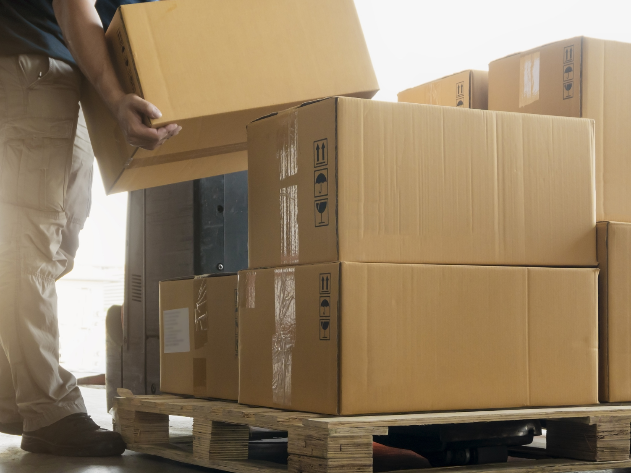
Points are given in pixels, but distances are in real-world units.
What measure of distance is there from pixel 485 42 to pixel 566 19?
2.37ft

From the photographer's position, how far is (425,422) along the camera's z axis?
168 cm

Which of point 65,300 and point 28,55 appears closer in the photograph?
point 28,55

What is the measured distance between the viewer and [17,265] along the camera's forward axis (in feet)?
7.44

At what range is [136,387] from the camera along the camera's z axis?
2981 millimetres

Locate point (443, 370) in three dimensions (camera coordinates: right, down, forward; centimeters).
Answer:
(29, 30, 179)

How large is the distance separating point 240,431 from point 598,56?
4.37 feet

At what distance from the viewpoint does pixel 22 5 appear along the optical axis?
92.8 inches

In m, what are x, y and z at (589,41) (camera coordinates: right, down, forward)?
(0.72, -0.51, 2.08)

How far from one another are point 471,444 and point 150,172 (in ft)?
3.80

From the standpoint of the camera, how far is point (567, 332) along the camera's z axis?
1.92m

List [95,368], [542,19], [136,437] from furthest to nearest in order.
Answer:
[95,368], [542,19], [136,437]

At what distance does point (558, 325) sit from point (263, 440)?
1225mm

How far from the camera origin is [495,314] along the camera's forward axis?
6.07ft

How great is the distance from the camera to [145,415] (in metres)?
2.31

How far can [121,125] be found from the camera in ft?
6.31

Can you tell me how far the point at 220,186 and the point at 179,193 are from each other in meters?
0.15

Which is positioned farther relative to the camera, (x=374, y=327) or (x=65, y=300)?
(x=65, y=300)

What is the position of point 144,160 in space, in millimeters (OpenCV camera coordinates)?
(-455, -202, 2178)

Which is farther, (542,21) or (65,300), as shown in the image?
(65,300)

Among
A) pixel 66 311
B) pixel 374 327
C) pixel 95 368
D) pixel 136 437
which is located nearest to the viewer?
pixel 374 327

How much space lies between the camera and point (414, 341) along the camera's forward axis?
177cm

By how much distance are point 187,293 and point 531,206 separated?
1083 mm
